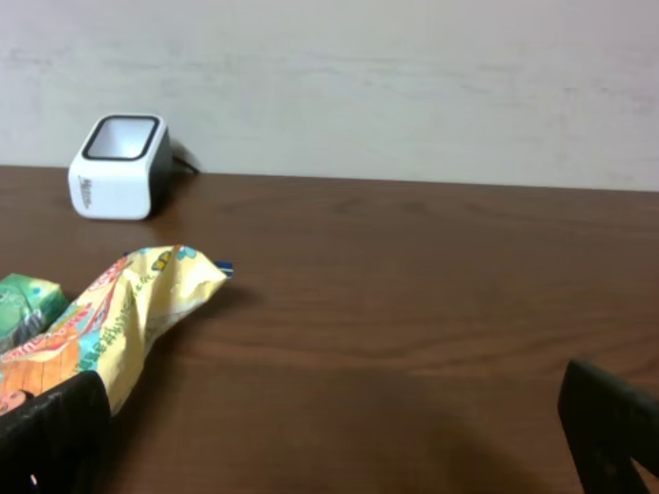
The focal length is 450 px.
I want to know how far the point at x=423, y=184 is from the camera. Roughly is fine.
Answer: Somewhere near 0.60 m.
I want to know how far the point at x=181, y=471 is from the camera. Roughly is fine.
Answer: Somewhere near 0.25 m.
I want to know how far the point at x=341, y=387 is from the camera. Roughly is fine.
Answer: Somewhere near 0.30 m.
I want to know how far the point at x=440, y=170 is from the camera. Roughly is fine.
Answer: Somewhere near 0.60 m.
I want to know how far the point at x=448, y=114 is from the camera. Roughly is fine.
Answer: Somewhere near 0.56 m.
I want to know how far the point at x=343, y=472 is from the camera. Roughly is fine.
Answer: Somewhere near 0.25 m.
